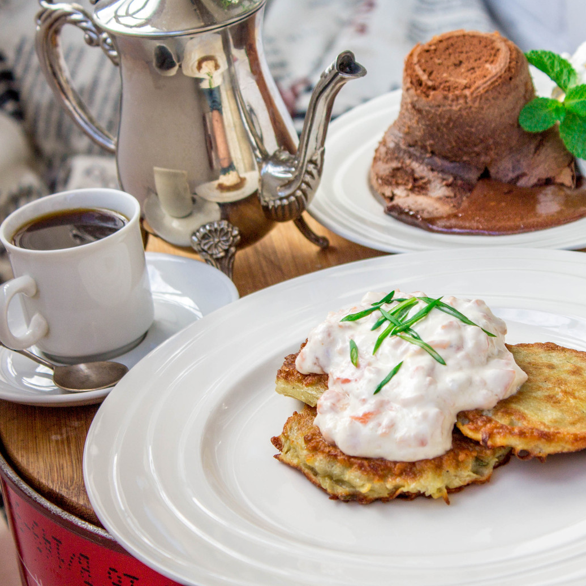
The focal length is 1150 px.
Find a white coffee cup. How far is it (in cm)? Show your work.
Position in the image: (77, 283)
Endpoints: (59, 361), (101, 189)
Size in the image = sqrt((101 - 59)**2 + (361 - 189)**2) = 177 px
Actual size ~ 7.5 cm
Depth = focal length * actual size / size in the image = 1150 * 7.5 / 177 = 48.7 cm
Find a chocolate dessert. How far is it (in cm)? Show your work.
Position in the image: (477, 145)
Endpoints: (403, 80), (565, 221)
Size in the image = sqrt((565 - 403)**2 + (221 - 80)**2) = 215 px
Actual size ~ 11.3 cm
Depth = focal length * actual size / size in the image = 1150 * 11.3 / 215 = 60.4 cm
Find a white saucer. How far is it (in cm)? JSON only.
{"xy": [35, 380], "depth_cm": 48.4}
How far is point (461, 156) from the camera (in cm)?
61.2
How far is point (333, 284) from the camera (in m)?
0.512
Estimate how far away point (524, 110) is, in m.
0.599
